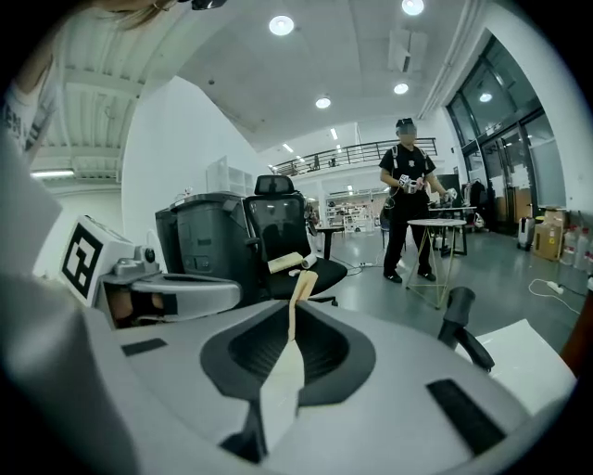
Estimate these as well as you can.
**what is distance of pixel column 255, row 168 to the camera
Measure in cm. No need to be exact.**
Pixel column 255, row 168 sits about 334 cm away.

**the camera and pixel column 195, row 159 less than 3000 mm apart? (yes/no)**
Yes.

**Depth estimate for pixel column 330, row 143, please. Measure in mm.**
Looks like 5781 mm.

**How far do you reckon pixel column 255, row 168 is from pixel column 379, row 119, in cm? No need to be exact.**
Roughly 545 cm in a straight line.

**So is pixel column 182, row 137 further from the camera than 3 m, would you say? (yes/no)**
No.

